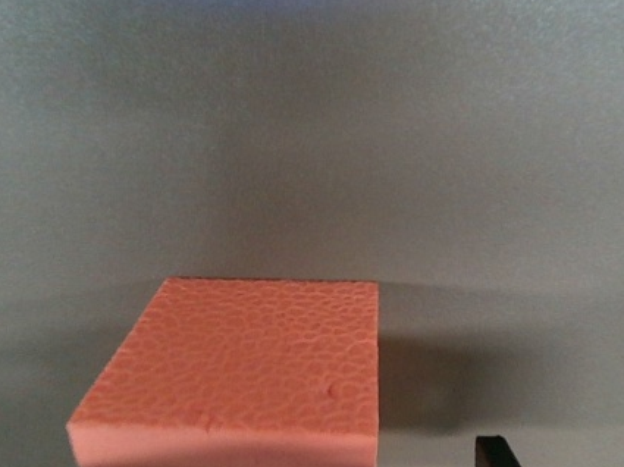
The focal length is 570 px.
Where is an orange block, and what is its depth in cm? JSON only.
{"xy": [223, 432], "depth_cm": 10.8}
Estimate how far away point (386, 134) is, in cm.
14.1
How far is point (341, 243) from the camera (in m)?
0.153
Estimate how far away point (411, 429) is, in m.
0.178
